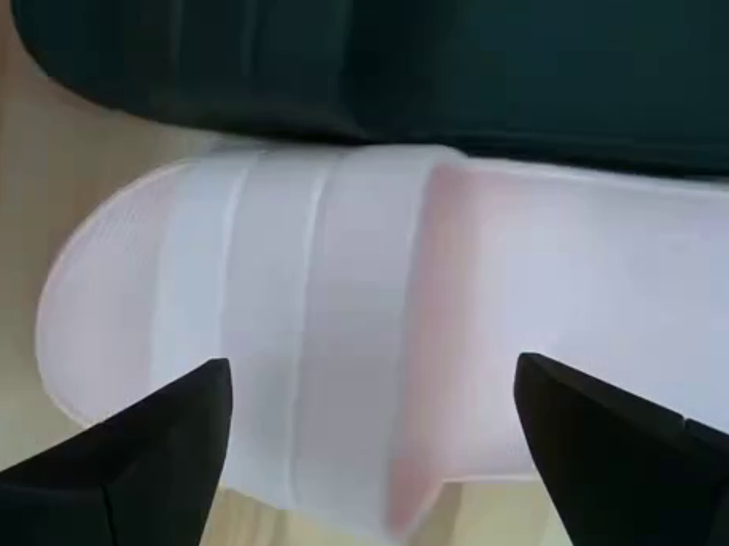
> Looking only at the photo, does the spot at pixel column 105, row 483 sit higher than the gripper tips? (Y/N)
N
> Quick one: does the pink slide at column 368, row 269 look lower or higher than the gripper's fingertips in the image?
higher
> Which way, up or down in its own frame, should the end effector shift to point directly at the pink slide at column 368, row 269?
up
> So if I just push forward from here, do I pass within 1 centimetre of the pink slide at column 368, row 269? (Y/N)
N
